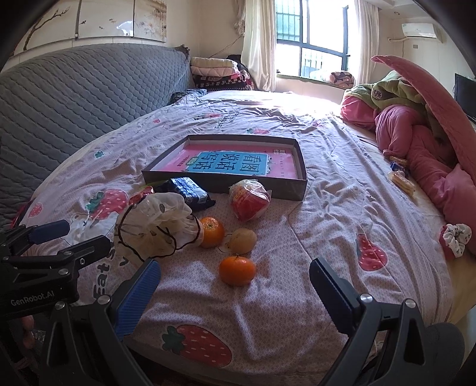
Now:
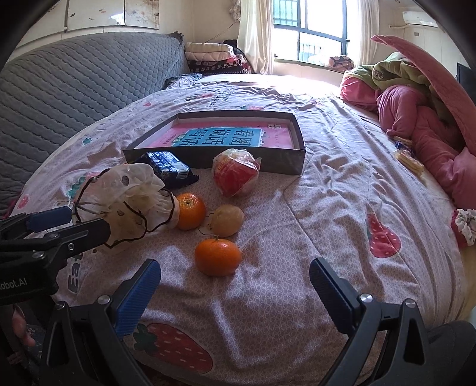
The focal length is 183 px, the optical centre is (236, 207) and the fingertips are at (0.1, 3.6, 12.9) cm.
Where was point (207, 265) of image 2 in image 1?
[229, 277]
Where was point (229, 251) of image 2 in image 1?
[247, 266]
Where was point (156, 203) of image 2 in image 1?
[184, 226]
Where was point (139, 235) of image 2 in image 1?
[169, 252]
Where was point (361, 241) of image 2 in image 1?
[351, 257]
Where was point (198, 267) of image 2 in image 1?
[222, 279]
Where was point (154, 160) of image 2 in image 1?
[178, 187]
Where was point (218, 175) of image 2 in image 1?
[236, 203]
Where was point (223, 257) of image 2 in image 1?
[243, 270]
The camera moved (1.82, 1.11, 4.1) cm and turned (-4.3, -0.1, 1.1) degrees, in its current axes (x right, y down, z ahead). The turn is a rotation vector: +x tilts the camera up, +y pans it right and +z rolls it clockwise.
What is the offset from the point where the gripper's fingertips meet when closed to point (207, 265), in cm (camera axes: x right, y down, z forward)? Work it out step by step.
Same point in image 1: (229, 277)
Lens distortion: small
With the camera's turn undone = (229, 277) rotated by (4.3, 0.1, -1.1) degrees = (231, 262)
Disparity in x = 231 - 207 = 24 px
Pixels from centre = 231 - 236 = -5 px
Depth = (focal length * move right - pixels from centre * move ahead) / disparity = (183 * 1.82 - (-5) * 4.1) / 24 = (333.06 - (-20.5)) / 24 = 353.56 / 24 = 14.7 cm
Right of the camera ≈ -2.4 cm
Down from the camera ≈ 4.9 cm
From the fingertips = (right, down, depth) - fingertips = (-2.4, 4.9, 14.7) - (0.1, 3.6, 12.9) = (-2.5, 1.3, 1.8) cm
Between the fingers? maybe
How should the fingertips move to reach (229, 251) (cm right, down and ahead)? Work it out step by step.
Same point in image 1: (247, 266)
Lens distortion: small
With the camera's turn undone = (247, 266) rotated by (4.3, 0.1, -1.1) degrees = (248, 251)
Disparity in x = 248 - 229 = 19 px
Pixels from centre = 248 - 236 = 12 px
Depth = (focal length * move right - pixels from centre * move ahead) / disparity = (183 * 1.82 - 12 * 4.1) / 19 = (333.06 - 49.2) / 19 = 283.86 / 19 = 14.9 cm
Right of the camera = (x - centre x) * depth / focal length = (229 - 236) * 14.9 / 183 = -0.6 cm
Down from the camera = (y - centre y) * depth / focal length = (251 - 207) * 14.9 / 183 = 3.6 cm
From the fingertips = (right, down, depth) - fingertips = (-0.6, 3.6, 14.9) - (0.1, 3.6, 12.9) = (-0.7, 0.0, 2.0) cm
Between the fingers? no
